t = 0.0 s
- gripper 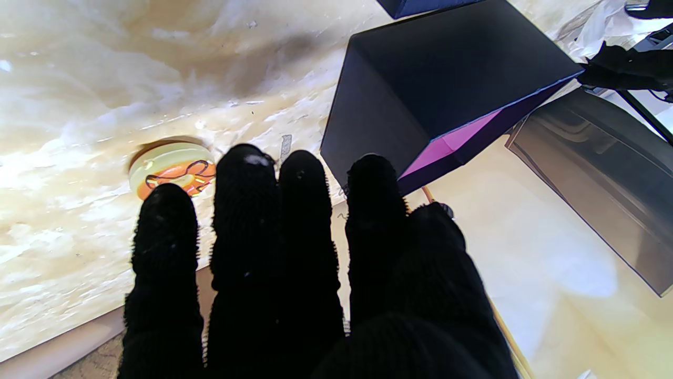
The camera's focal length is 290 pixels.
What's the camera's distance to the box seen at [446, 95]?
14.8 cm

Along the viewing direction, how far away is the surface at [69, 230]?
18.4 cm

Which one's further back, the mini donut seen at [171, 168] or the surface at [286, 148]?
the surface at [286, 148]

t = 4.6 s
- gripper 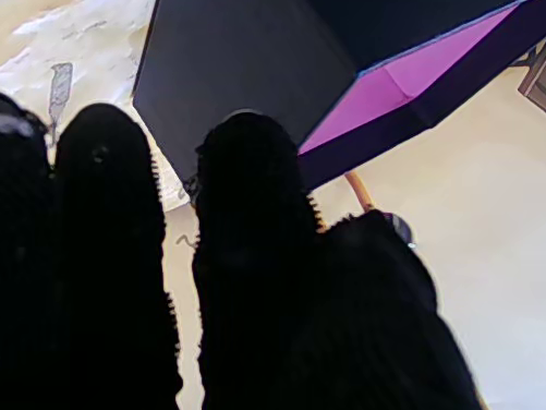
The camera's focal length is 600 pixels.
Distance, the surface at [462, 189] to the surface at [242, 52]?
51.3 cm

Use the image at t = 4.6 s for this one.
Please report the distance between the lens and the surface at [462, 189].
65.0 cm

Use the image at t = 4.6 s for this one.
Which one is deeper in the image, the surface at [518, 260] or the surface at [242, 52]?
the surface at [518, 260]

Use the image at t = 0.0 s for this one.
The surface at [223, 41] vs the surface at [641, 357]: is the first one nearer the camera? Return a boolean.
true

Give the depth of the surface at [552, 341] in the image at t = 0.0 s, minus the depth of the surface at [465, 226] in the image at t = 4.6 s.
-16.2 cm

